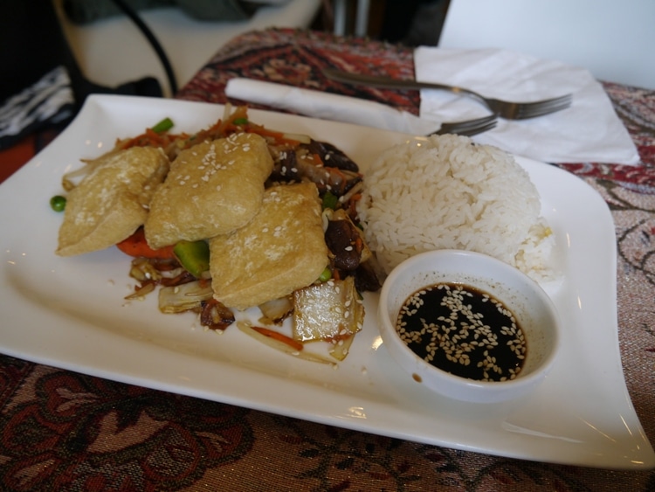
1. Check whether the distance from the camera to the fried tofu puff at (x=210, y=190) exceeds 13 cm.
Yes.
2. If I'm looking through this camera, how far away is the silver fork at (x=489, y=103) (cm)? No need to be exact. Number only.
41
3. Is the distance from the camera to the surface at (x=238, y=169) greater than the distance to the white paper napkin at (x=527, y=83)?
No.
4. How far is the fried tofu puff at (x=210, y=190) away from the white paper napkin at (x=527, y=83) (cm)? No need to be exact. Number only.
29
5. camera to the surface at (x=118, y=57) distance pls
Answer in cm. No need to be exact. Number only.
57
